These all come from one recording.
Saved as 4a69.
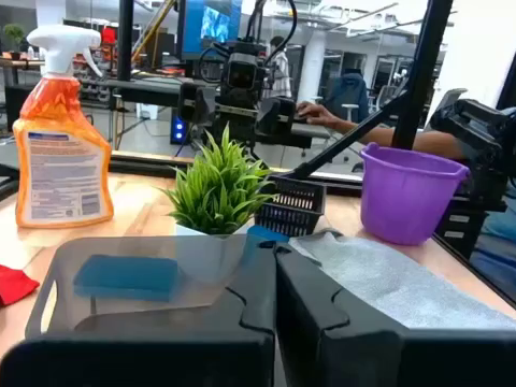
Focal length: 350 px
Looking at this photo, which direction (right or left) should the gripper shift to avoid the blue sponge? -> right
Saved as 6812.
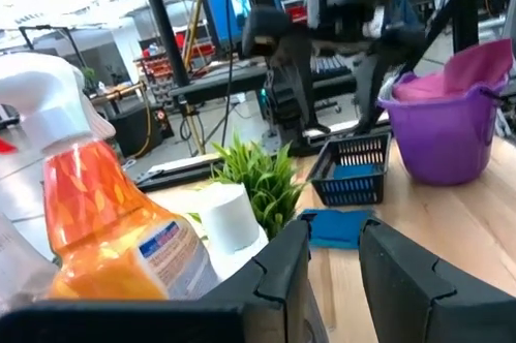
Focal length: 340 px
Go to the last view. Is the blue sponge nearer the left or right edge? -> right
